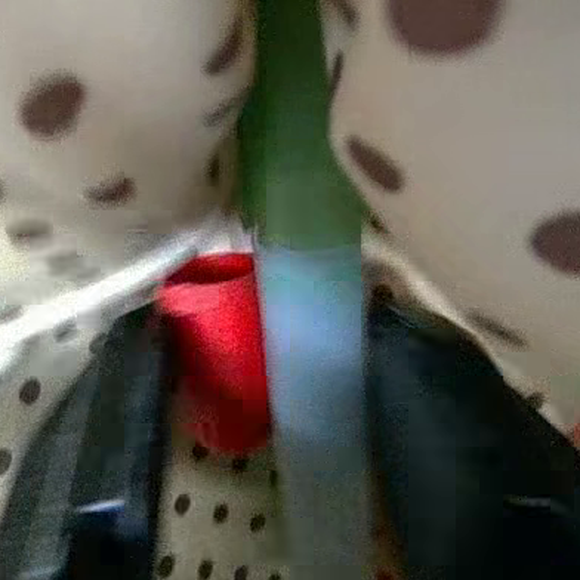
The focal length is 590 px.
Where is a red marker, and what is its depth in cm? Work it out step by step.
Pixel: (215, 346)
Edges: (201, 256), (226, 452)
Apparent span = sqrt((226 - 201)^2 + (452 - 256)^2) = 198 px
True span ≈ 3.3 cm
Depth = focal length * true span / apparent span = 590 * 3.3 / 198 = 9.8 cm
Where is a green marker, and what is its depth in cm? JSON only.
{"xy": [296, 197], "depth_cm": 7.5}
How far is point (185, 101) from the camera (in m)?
0.062
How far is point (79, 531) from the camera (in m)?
0.060
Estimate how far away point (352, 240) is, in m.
0.078
